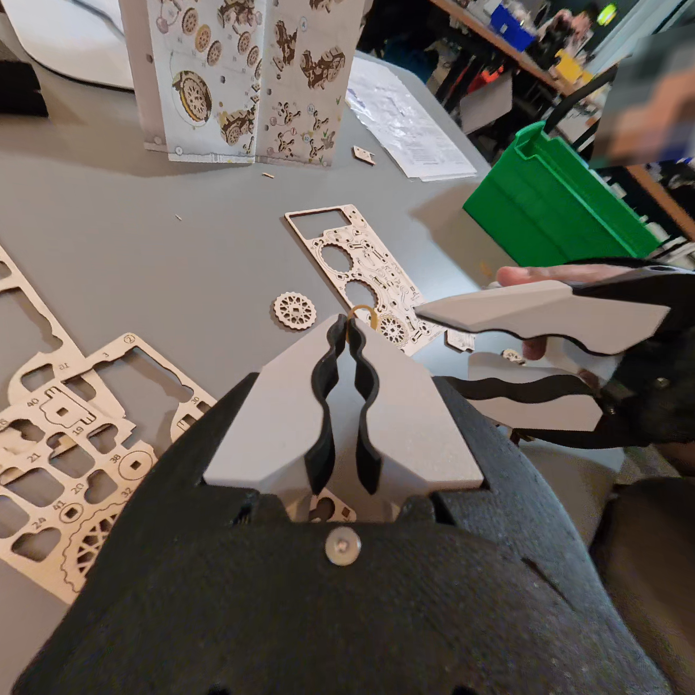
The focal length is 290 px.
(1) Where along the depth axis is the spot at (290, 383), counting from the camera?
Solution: 9.1 cm.
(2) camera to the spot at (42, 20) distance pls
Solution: 22.8 cm.
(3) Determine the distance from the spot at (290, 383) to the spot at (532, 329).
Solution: 11.0 cm.
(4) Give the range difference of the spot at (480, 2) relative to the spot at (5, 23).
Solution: 174.4 cm.
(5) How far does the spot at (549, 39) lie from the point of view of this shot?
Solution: 247.7 cm.
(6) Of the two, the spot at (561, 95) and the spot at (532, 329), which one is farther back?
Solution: The spot at (561, 95).
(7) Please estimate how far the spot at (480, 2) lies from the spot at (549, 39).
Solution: 101.5 cm.
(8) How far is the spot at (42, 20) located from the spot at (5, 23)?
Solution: 2.5 cm.
